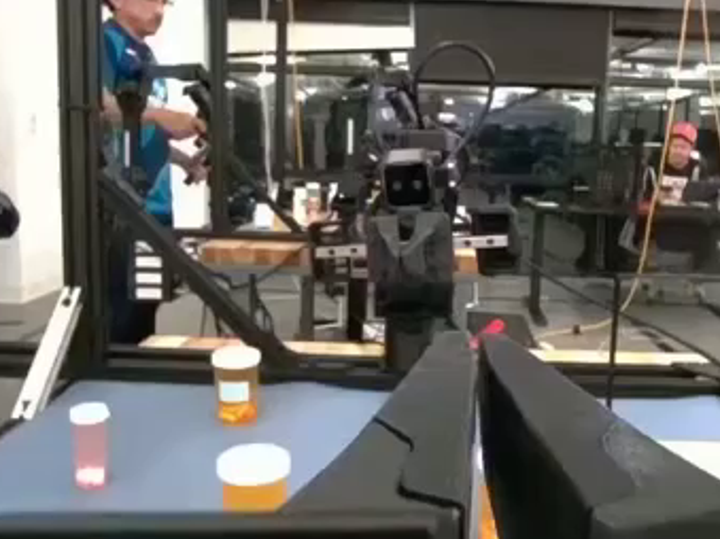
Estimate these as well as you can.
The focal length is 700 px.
the white cap near (249, 465) along-axis offset from the jaw tips (cm) = 27.0
the white cap near (249, 465) horizontal side vs hand = left
required vertical fingertip shift to the white cap near (249, 465), wrist frame (cm; use signs: + is down) = 22.9
